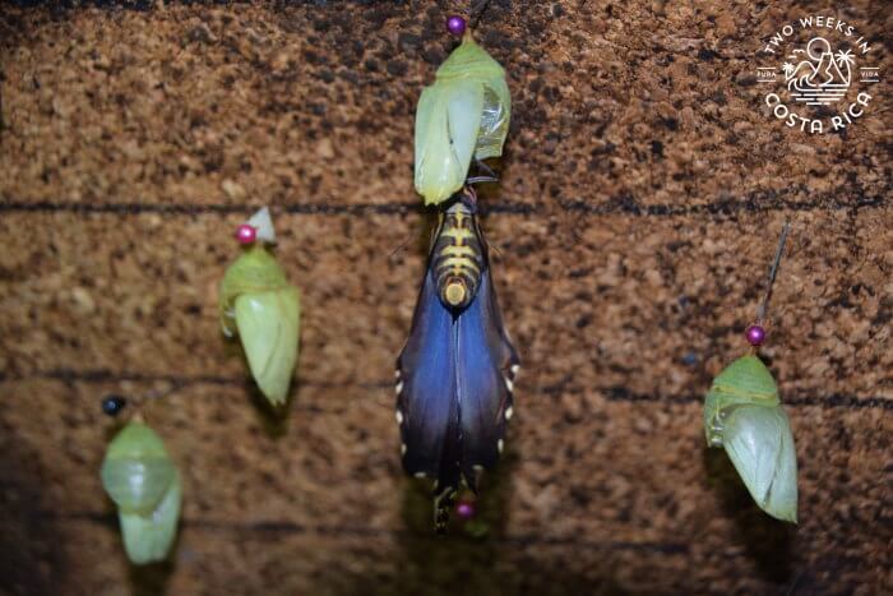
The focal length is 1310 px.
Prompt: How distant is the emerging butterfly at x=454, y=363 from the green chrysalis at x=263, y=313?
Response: around 42 millimeters

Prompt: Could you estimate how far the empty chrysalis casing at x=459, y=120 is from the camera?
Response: around 248 millimeters

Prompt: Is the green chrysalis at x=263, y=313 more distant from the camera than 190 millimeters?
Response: yes

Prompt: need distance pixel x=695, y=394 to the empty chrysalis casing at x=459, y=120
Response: around 86 millimeters

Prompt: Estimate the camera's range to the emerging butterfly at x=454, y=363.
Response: around 254 millimeters

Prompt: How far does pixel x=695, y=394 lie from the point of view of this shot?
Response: around 289 millimeters

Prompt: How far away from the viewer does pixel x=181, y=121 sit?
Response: around 283 millimeters

